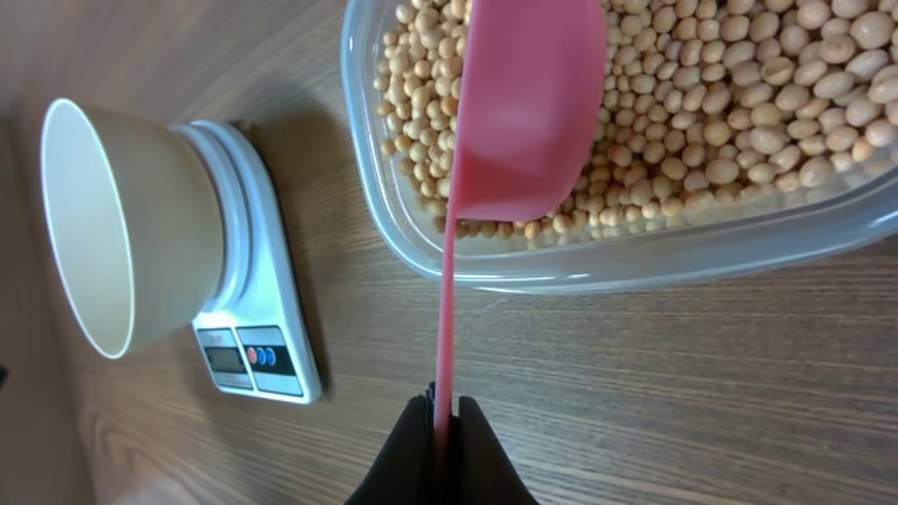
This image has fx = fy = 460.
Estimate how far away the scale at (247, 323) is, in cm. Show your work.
Real span ≈ 21.3 cm
Edges: (200, 120), (266, 397)
Span in pixels = sqrt((266 - 200)^2 + (397 - 120)^2) = 285 px
Distance from the camera = focal length * real span / span in pixels = 460 * 21.3 / 285 = 34.4 cm
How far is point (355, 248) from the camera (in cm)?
28.5
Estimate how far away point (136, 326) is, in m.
0.262
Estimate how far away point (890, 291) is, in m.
0.136
